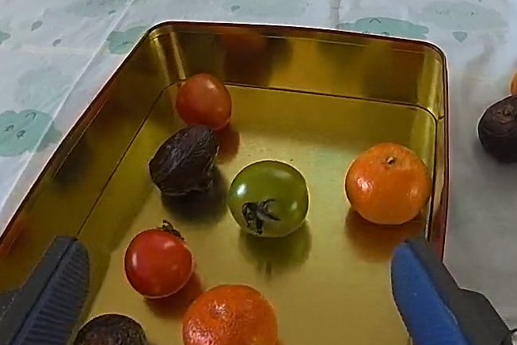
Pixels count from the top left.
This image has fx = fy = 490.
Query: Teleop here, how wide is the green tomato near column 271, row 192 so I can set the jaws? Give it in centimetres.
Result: 3.6 centimetres
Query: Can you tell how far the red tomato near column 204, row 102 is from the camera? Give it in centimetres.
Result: 27.3 centimetres, roughly.
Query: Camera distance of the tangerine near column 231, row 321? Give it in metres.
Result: Depth: 0.173 metres.
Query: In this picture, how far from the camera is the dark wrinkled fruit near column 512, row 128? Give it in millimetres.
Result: Somewhere near 229 millimetres.
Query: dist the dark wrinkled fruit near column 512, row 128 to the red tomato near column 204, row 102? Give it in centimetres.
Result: 17.0 centimetres or so.
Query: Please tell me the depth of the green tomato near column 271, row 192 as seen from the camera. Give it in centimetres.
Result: 21.4 centimetres.
